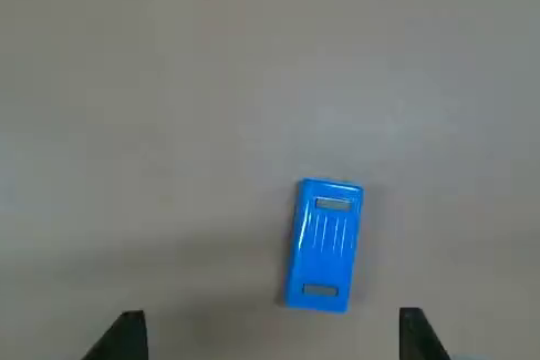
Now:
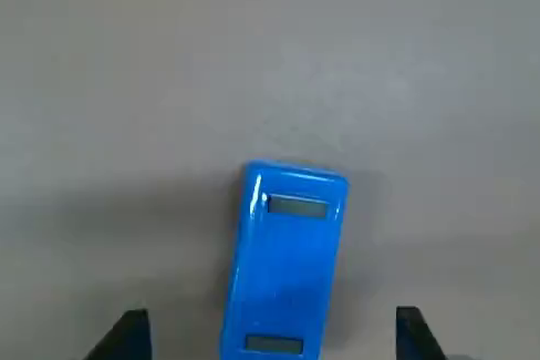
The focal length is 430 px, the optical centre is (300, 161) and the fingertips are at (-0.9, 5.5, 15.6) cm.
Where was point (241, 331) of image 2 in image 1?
[300, 282]
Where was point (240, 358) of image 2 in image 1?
[299, 299]
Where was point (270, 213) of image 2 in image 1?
[316, 208]
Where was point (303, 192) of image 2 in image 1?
[336, 196]
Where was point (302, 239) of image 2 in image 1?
[336, 225]
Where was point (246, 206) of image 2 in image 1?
[300, 206]
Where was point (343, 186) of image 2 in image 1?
[361, 192]
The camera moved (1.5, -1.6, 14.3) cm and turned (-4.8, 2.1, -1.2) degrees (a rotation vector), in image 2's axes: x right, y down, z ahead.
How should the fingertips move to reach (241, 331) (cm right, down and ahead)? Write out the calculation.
Match in image 1: (300, 282)
Lens distortion: small
With the camera's turn undone = (300, 282) rotated by (4.8, -2.1, 1.2) degrees = (282, 244)
Shift in y = 244 - 331 = -87 px
Pixels from centre = 244 - 161 = 83 px
Depth = (focal length × move down - pixels from centre × move ahead) / shift = (430 × (-1.6) - 83 × 14.3) / (-87) = (-688 - 1186.9) / (-87) = -1874.9 / (-87) = 21.6 cm
Right of the camera = (x - centre x) × depth / focal length = (241 - 300) × 21.6 / 430 = -3.0 cm
Down from the camera = (y - centre y) × depth / focal length = (331 - 161) × 21.6 / 430 = 8.5 cm
From the fingertips = (right, down, depth) - fingertips = (-3.0, 8.5, 21.6) - (-0.9, 5.5, 15.6) = (-2.1, 3.0, 6.0) cm
Between the fingers? no
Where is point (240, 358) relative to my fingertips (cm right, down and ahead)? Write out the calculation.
Match in image 1: (299, 299)
Lens distortion: small
With the camera's turn undone = (299, 299) rotated by (4.8, -2.1, 1.2) degrees = (281, 260)
Shift in y = 260 - 358 = -98 px
Pixels from centre = 260 - 161 = 99 px
Depth = (focal length × move down - pixels from centre × move ahead) / shift = (430 × (-1.6) - 99 × 14.3) / (-98) = (-688 - 1415.7) / (-98) = -2103.7 / (-98) = 21.5 cm
Right of the camera = (x - centre x) × depth / focal length = (240 - 300) × 21.5 / 430 = -3.0 cm
Down from the camera = (y - centre y) × depth / focal length = (358 - 161) × 21.5 / 430 = 9.8 cm
From the fingertips = (right, down, depth) - fingertips = (-3.0, 9.8, 21.5) - (-0.9, 5.5, 15.6) = (-2.1, 4.3, 5.9) cm
Between the fingers? no
